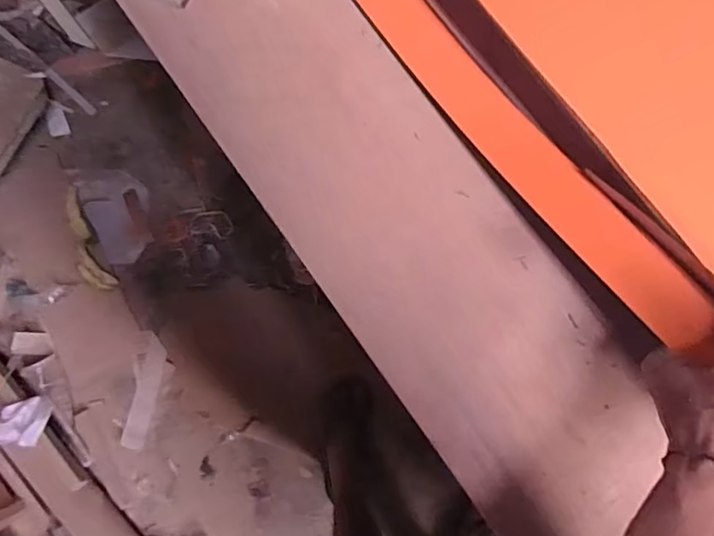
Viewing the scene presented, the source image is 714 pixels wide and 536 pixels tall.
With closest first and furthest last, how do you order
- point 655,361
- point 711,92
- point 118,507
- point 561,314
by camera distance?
point 655,361
point 561,314
point 711,92
point 118,507

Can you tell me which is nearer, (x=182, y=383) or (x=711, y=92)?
(x=711, y=92)

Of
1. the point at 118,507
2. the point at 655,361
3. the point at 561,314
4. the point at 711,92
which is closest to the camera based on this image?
the point at 655,361

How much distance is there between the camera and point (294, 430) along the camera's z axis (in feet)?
4.326

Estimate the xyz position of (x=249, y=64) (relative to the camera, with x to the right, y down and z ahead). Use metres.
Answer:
(-0.106, -0.202, 0.547)

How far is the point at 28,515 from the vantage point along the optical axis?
123.4 centimetres

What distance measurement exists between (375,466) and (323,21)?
102.1cm

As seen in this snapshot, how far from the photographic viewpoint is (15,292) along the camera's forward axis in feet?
4.256

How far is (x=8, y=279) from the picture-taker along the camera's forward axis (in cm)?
130.6

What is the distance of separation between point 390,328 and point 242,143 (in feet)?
0.738

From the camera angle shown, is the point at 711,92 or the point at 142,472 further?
the point at 142,472

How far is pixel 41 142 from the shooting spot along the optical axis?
4.372 ft

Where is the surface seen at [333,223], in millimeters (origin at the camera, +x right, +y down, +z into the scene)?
(-22, -42, 523)

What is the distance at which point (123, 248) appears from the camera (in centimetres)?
134.8

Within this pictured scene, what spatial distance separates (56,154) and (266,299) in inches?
24.72

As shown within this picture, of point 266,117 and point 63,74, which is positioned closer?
point 266,117

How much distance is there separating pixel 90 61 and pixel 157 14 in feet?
3.264

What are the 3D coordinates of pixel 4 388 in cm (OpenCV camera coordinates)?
(-74.7, 25.5, 119.5)

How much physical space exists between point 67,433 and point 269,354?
471mm

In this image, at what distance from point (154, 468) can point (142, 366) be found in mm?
232

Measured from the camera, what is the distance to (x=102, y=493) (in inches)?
48.40

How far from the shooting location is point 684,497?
0.344 metres

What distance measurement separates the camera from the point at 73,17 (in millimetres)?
1396
